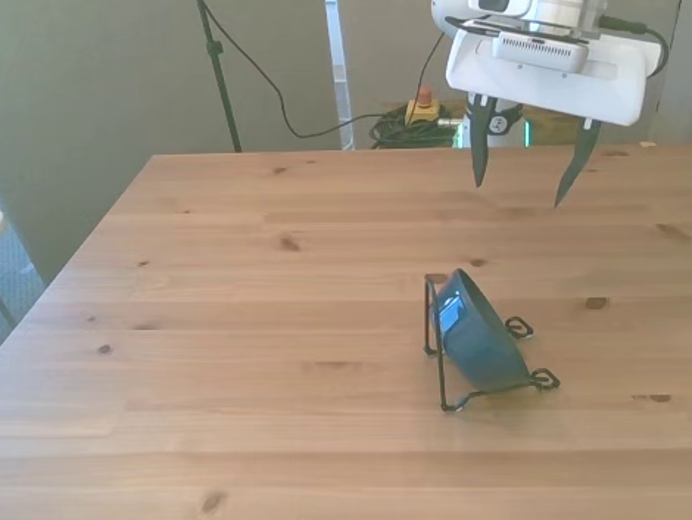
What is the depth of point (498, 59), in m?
0.58
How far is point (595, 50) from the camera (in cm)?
54.3
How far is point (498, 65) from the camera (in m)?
0.58
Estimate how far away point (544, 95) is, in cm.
57.1
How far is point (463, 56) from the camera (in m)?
0.59
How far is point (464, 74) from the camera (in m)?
0.60
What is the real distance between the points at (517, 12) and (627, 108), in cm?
13.8
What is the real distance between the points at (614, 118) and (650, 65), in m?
0.06
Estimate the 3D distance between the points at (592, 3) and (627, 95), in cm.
9.0
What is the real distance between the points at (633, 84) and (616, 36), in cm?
5.1
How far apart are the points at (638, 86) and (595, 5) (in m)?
0.08
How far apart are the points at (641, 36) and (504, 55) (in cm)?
12.8
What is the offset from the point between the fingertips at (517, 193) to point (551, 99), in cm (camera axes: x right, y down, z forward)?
2.3, -9.3, -5.3
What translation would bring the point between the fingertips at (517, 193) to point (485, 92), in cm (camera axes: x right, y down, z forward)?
-3.8, -10.5, -2.7
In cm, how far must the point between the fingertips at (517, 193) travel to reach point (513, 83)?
11.9
